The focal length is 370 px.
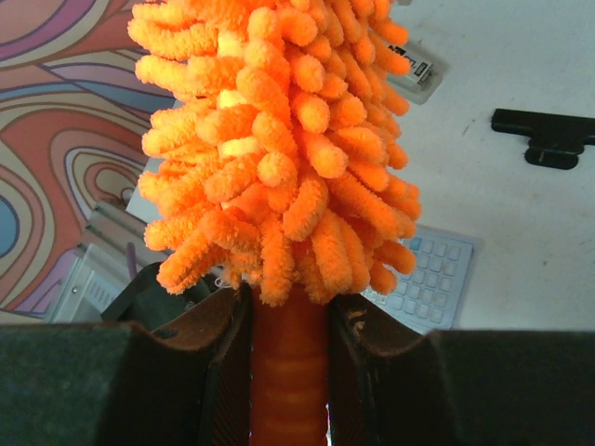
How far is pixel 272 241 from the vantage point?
84 mm

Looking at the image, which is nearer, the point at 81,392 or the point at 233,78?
the point at 81,392

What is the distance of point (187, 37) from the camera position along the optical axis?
0.091 m

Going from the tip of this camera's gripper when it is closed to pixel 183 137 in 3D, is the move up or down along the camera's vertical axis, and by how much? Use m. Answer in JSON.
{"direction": "up", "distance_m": 0.040}

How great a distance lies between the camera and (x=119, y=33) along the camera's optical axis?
0.482 meters

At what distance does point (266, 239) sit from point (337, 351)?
0.031m

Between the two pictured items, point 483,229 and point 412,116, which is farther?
point 412,116

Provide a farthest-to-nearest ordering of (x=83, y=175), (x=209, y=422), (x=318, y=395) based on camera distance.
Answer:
(x=83, y=175), (x=318, y=395), (x=209, y=422)

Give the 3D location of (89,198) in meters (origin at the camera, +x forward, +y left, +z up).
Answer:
(0.526, 0.298, 0.041)

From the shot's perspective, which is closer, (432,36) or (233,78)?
(233,78)

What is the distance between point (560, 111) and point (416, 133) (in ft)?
0.371

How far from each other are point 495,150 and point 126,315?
0.325 m

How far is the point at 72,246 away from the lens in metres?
0.529

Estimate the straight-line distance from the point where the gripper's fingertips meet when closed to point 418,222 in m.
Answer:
0.211

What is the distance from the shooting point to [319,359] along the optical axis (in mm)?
91

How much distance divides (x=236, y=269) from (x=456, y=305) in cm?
24.2

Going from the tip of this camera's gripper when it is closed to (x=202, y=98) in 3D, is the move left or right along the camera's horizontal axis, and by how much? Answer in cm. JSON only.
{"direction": "left", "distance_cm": 2.2}

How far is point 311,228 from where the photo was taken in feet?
0.270

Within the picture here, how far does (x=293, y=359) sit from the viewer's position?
88 millimetres

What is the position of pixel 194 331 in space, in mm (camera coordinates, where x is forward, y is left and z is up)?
(79, 22, -23)

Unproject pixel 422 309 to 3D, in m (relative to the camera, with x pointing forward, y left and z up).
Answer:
(0.296, -0.102, -0.067)

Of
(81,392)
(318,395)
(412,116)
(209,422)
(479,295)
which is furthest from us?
(412,116)

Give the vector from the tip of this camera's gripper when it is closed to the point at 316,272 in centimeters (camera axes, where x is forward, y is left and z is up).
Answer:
(-6.4, -0.6, 0.7)

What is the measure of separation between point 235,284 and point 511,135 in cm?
29.9

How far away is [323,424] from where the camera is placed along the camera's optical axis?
91 millimetres

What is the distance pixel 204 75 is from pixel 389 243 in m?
0.062

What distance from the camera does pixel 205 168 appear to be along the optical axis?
0.292 feet
